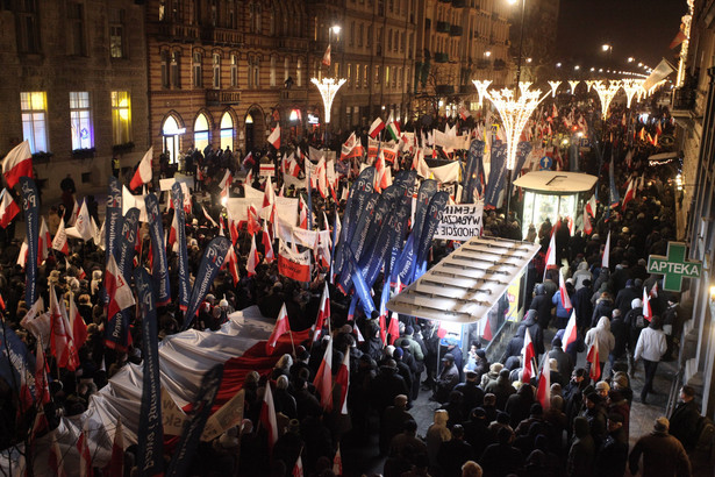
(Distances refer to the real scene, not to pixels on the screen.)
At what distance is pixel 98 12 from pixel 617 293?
24.0m

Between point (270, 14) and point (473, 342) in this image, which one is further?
point (270, 14)

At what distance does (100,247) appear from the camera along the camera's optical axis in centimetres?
1733

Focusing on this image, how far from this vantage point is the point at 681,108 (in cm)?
2372

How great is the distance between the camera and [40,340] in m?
8.75

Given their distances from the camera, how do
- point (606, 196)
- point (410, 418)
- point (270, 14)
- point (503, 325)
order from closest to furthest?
point (410, 418) → point (503, 325) → point (606, 196) → point (270, 14)

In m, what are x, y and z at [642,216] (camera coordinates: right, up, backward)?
(7.67, 0.58, -19.77)

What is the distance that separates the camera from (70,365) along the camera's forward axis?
10.4 meters

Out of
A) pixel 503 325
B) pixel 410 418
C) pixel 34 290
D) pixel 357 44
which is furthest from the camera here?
pixel 357 44

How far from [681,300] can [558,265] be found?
3069 mm

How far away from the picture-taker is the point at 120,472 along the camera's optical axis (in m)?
7.93

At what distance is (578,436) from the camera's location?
871 centimetres

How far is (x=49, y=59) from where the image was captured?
27.3m

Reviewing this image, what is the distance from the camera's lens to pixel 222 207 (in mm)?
21812

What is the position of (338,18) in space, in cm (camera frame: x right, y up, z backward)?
(-126, 1487, -4953)

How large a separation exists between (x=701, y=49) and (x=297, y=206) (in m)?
20.1

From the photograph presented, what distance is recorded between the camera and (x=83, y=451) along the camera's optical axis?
789cm

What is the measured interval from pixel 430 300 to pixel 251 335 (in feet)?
10.4

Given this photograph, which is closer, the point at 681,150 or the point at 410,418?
the point at 410,418

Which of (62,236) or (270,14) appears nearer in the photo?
(62,236)

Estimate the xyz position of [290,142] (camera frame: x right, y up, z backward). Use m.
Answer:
(-3.60, 5.12, -39.19)

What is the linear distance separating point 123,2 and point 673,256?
87.4 ft

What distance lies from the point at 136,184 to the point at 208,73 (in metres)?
21.3
